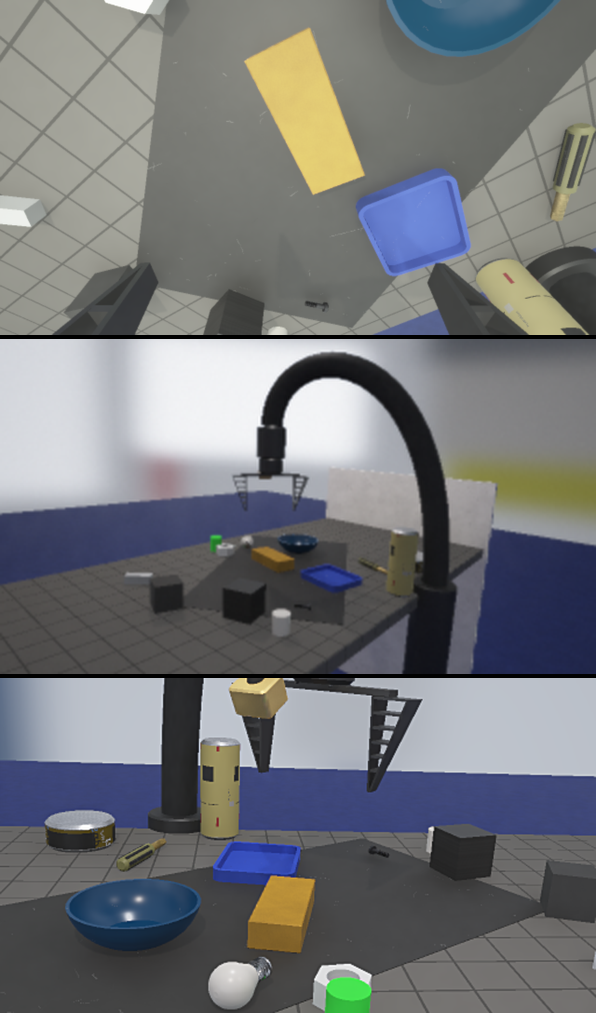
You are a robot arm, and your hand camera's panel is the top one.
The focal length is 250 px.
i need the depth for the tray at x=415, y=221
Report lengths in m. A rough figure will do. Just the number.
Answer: 0.26
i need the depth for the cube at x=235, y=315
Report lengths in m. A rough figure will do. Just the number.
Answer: 0.30
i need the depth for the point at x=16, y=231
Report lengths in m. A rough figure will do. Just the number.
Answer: 0.27
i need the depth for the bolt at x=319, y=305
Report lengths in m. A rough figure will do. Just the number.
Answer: 0.33
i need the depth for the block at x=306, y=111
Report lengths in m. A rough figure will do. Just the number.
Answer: 0.18
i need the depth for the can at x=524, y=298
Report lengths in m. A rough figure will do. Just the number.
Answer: 0.26
